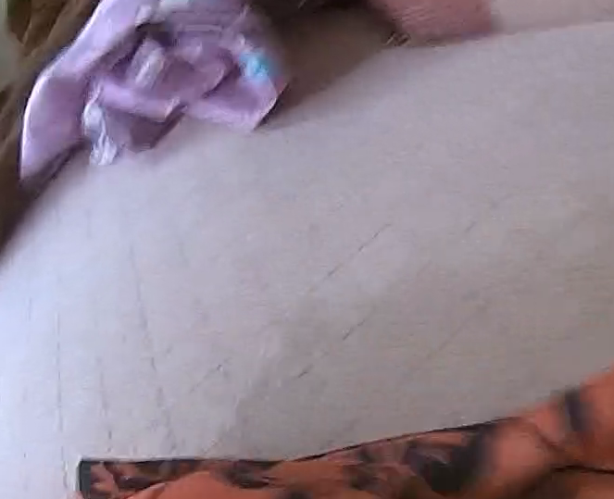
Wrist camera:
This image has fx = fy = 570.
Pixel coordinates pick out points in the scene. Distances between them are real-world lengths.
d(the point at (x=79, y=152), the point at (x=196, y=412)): 38.5 centimetres.
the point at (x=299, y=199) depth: 29.7 centimetres.
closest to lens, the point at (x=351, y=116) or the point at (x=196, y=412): The point at (x=196, y=412).
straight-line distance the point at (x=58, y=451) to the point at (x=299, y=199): 18.2 centimetres.
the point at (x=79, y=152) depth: 52.3 centimetres.
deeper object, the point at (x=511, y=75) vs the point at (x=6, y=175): The point at (x=6, y=175).
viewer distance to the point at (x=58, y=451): 25.7 centimetres.
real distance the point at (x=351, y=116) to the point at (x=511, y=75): 9.8 centimetres.
